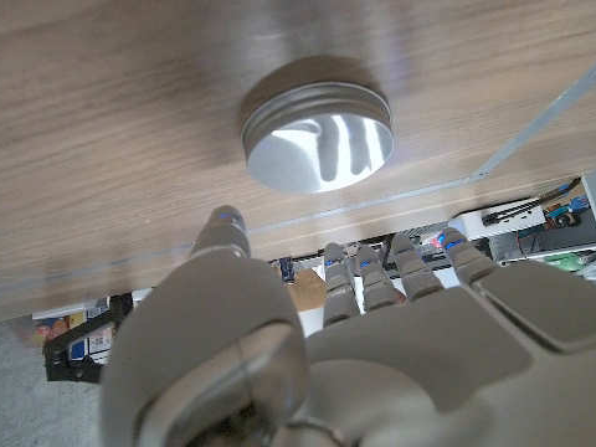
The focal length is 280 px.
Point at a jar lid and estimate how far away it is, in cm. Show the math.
Position in the image: (319, 137)
Edge pixels: (244, 145), (389, 130)
Span in the image = √((389 - 244)² + (145 - 130)²) = 146 px
Actual span ≈ 7.3 cm
Depth = focal length × actual span / span in the image = 280 × 7.3 / 146 = 14.0 cm
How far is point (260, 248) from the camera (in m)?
0.45
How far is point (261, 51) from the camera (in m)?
0.10
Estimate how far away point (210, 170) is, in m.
0.17
